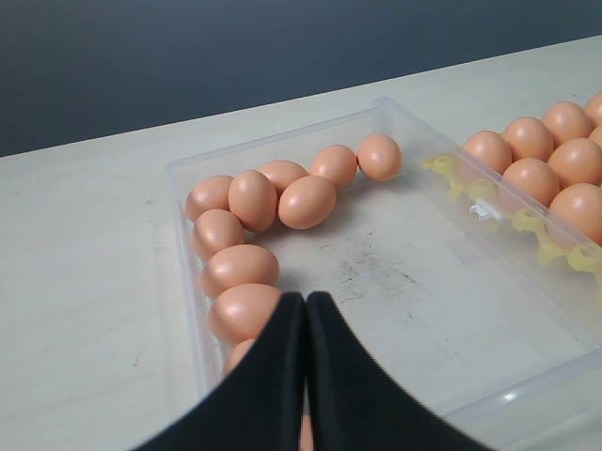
**Is the surface at (407, 256) more than 18cm from where the picture was taken? Reply YES or NO.**
YES

**Tell me how far into the scene the surface at (484, 349) sits, measured from the camera. Measure in centimeters. Just the number.**
29.6

**At what distance from the camera does the surface at (329, 69) appear? Measure in centimeters. Just the number.**
102.5

**Find the distance between the surface at (407, 256) and the surface at (329, 69). Measure in centimeters. Just the number.**
73.6

**Distance, the surface at (482, 19) to the surface at (432, 173)? Measure in centimeters. Just the number.**
78.9

